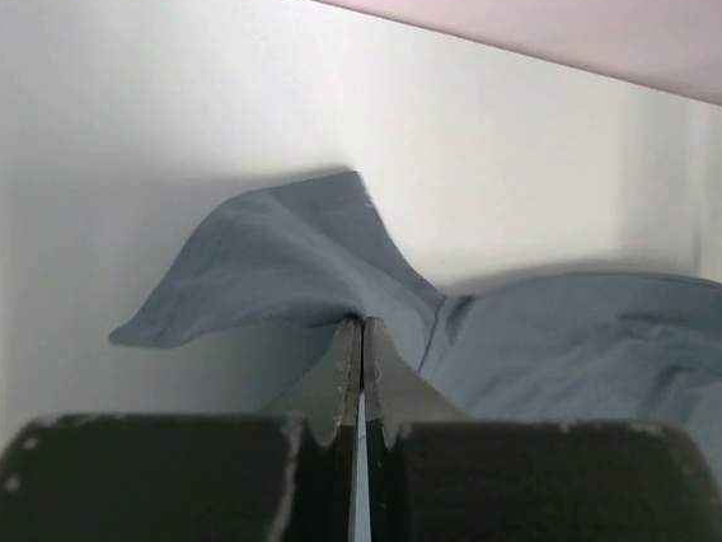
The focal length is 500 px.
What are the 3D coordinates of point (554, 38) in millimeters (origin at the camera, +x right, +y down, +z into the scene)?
(142, -171, 359)

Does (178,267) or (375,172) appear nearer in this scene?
(178,267)

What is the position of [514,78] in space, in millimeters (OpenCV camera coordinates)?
(119, -151, 384)

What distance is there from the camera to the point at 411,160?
1.128 ft

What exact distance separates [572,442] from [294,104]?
0.990ft

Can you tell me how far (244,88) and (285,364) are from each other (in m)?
0.168

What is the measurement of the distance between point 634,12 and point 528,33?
2.69 inches

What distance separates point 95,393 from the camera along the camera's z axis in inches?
10.28

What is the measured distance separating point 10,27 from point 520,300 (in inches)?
14.00

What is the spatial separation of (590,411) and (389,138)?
29.1 centimetres

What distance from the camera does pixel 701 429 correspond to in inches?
19.14

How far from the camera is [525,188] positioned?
392 millimetres

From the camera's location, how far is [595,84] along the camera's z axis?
1.394 feet

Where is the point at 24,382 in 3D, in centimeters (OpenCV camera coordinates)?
(-17.1, 5.6, 24.8)

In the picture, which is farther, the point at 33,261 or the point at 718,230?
the point at 718,230

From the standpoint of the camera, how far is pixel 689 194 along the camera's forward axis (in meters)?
0.490

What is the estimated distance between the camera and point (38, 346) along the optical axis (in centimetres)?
25.0

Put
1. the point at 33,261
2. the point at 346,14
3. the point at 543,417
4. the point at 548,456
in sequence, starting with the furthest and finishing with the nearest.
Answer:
1. the point at 543,417
2. the point at 346,14
3. the point at 33,261
4. the point at 548,456

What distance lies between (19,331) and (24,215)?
58mm

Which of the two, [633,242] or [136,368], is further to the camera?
[633,242]

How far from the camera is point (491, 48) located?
37.2 cm

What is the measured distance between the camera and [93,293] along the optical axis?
0.261 m

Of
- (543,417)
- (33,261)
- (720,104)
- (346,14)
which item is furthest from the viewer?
(720,104)
